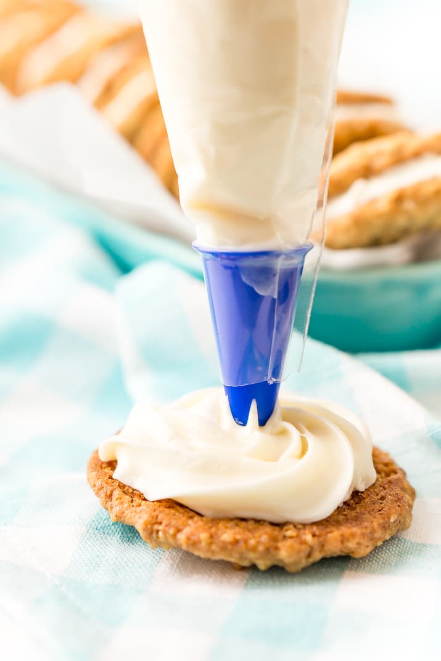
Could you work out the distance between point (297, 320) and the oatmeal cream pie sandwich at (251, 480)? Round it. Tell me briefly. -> Looks like 0.04 metres.
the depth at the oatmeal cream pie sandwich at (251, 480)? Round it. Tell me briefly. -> That's 0.24 metres.
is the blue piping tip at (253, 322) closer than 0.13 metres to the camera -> nope
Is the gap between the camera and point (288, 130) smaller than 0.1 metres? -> nope
